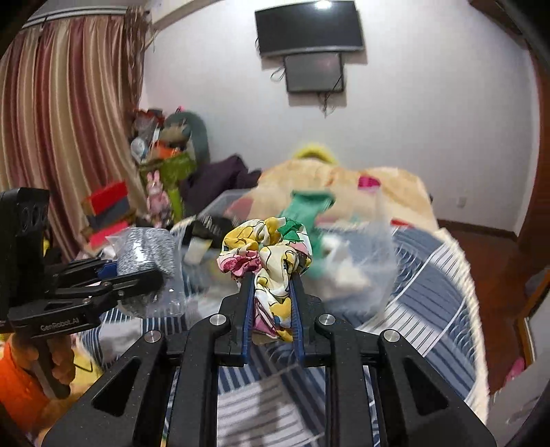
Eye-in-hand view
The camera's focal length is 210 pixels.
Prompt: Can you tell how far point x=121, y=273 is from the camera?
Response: 0.147 m

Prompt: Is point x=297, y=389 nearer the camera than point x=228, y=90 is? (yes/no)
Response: yes

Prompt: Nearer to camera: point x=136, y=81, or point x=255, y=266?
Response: point x=255, y=266

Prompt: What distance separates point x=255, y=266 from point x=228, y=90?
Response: 1.743 m

